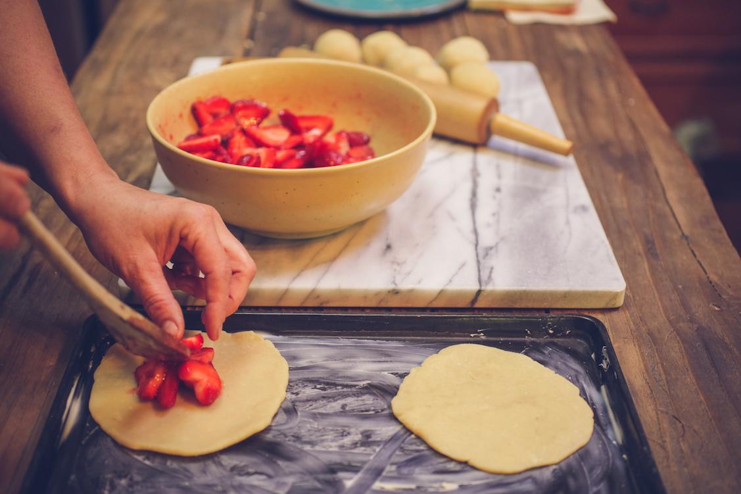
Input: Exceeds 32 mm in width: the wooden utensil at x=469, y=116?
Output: Yes
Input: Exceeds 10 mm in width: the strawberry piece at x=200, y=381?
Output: Yes
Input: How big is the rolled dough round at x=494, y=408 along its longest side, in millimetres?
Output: 143 mm
